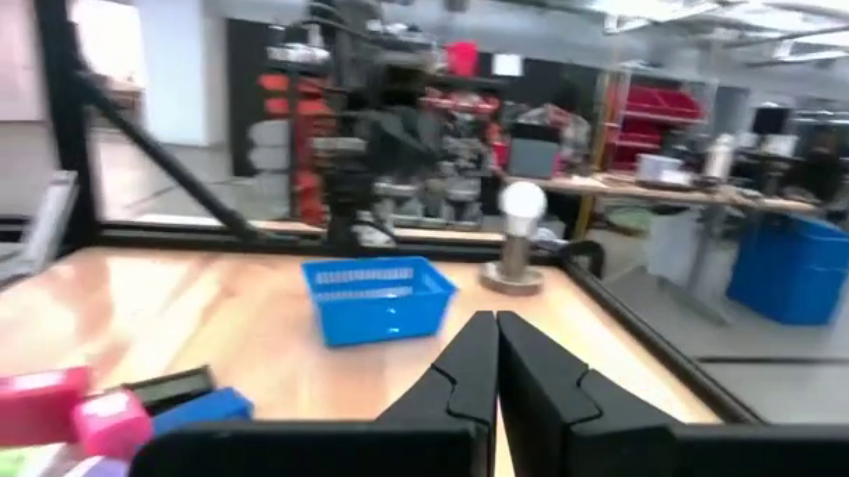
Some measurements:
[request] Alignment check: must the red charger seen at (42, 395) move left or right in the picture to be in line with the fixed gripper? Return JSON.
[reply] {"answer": "right"}
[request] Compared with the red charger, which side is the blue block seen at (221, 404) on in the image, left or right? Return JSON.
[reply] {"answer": "right"}
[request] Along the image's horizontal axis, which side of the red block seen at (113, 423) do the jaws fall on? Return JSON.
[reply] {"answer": "right"}
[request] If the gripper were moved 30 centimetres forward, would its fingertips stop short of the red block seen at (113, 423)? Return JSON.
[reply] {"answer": false}
